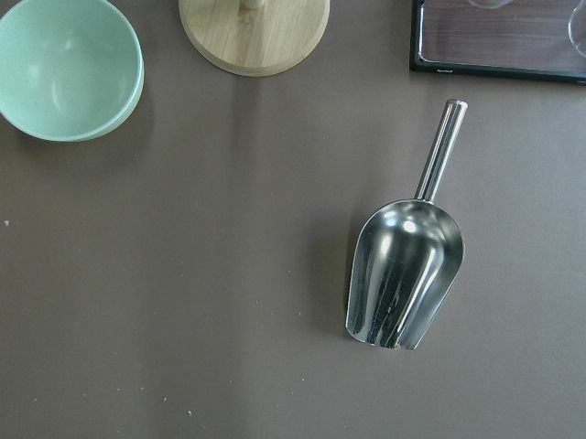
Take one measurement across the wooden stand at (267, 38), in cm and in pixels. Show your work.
Actual size ~ 12.8 cm
Edge pixels: (189, 38), (320, 38)
Size in pixels = 320 - 189 = 131 px
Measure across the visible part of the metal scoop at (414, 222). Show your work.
Actual size ~ 8.2 cm
Edge pixels: (382, 206), (464, 247)
Size in pixels = sqrt((464 - 382)**2 + (247 - 206)**2) = 92 px
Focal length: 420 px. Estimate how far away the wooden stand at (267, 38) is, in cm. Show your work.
Distance from the camera = focal length * actual size / size in pixels = 420 * 12.8 / 131 = 41.0 cm
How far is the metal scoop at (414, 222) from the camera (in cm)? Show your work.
Distance from the camera = focal length * actual size / size in pixels = 420 * 8.2 / 92 = 37.4 cm
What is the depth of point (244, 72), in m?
0.421
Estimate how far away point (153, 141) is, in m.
0.419
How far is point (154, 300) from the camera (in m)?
0.411
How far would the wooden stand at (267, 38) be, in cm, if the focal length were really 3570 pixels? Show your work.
Distance from the camera = focal length * actual size / size in pixels = 3570 * 12.8 / 131 = 348.8 cm
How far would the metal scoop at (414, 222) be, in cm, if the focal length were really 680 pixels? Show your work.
Distance from the camera = focal length * actual size / size in pixels = 680 * 8.2 / 92 = 60.6 cm
